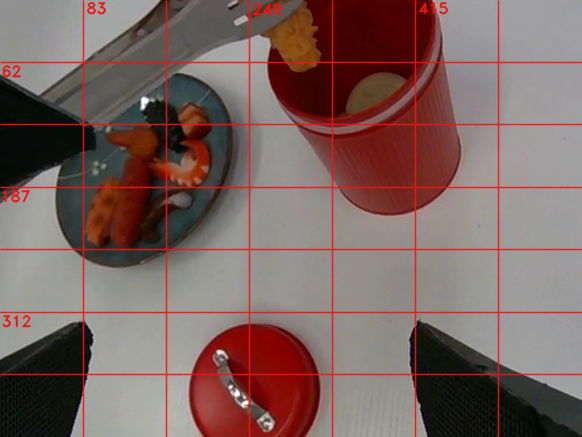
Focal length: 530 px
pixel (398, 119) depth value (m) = 0.318
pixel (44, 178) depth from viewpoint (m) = 0.608
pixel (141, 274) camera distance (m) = 0.506
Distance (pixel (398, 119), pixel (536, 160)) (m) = 0.156
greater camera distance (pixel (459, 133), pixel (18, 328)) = pixel (18, 328)
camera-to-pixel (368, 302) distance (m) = 0.419
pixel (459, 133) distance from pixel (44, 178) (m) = 0.455
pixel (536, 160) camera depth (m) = 0.414
